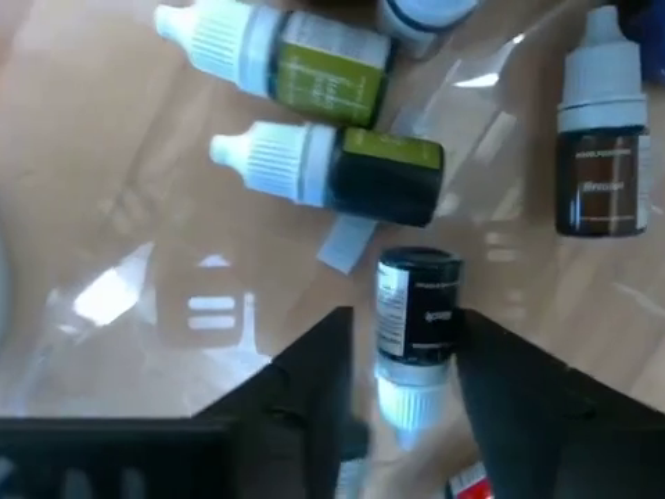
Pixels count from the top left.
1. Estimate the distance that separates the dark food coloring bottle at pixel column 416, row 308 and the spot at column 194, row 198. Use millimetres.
67 millimetres
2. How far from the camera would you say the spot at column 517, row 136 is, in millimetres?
117 millimetres
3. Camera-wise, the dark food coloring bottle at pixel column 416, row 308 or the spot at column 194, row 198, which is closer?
The dark food coloring bottle at pixel column 416, row 308
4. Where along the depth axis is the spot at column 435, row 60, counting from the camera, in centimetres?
11.5 centimetres
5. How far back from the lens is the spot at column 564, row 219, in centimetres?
10.7 centimetres
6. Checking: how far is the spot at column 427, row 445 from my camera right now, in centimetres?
13.0 centimetres
